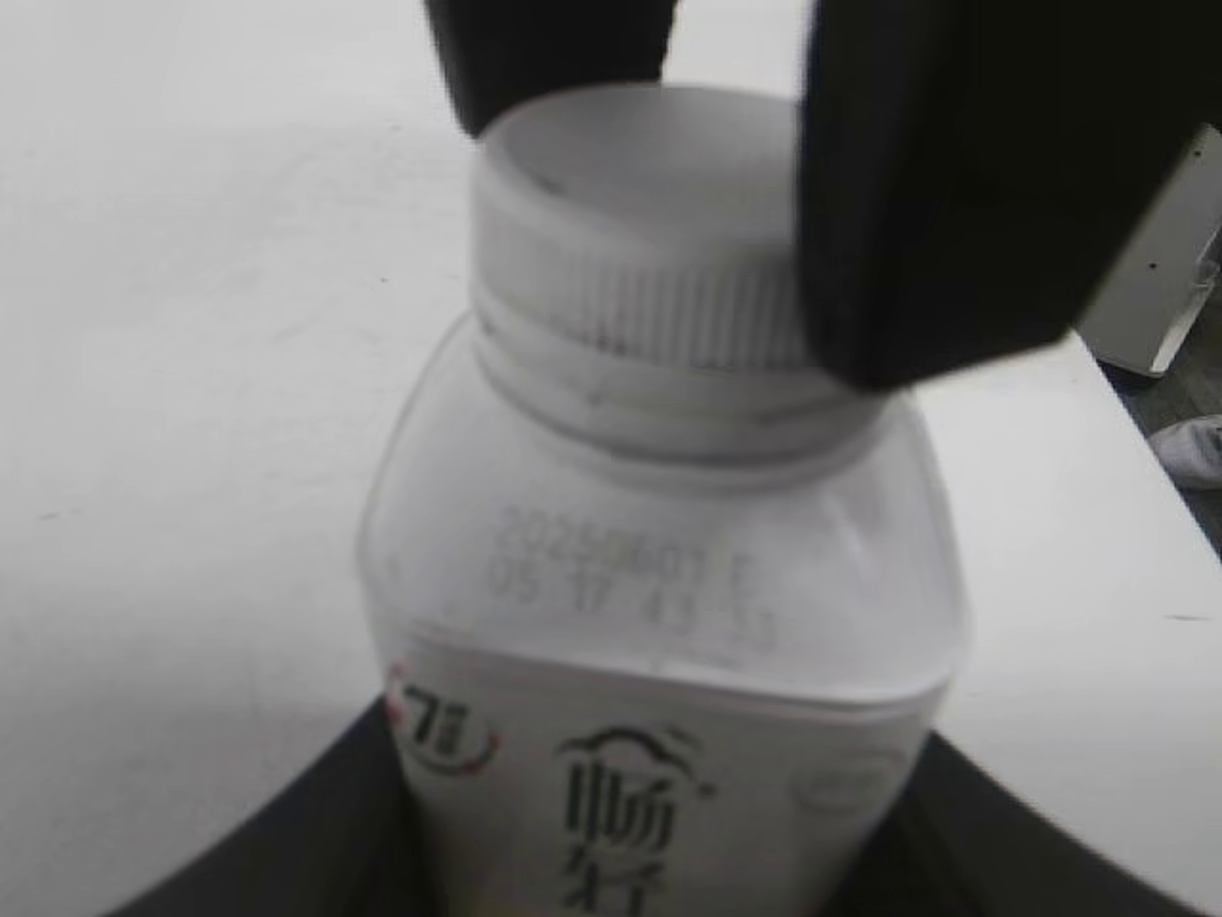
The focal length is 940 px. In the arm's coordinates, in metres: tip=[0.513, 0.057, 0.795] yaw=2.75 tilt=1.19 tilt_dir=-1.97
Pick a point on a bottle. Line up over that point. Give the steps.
Bottle: pixel (659, 568)
Where the gripper would land: (626, 847)
Offset right in the image ≈ 0.001 m
Offset up in the image ≈ -0.018 m (as if seen from straight overhead; perspective puts the point's pixel above the landing spot)
Image right, in the arm's axes = (cos(yaw), sin(yaw)) = (cos(2.75), sin(2.75)) = (-0.924, 0.382)
Image up, in the arm's axes = (-sin(yaw), cos(yaw)) = (-0.382, -0.924)
Move = offset right * image right + offset up * image up = 0.001 * (-0.924, 0.382) + (-0.018) * (-0.382, -0.924) = (0.006, 0.017) m
Goal = tip + move = (0.513, 0.057) + (0.006, 0.017) = (0.519, 0.074) m
Length of the move = sqrt(0.006^2 + 0.017^2) = 0.018 m
Lined up already (within 0.02 m)? 0.018 < 0.02, so yes
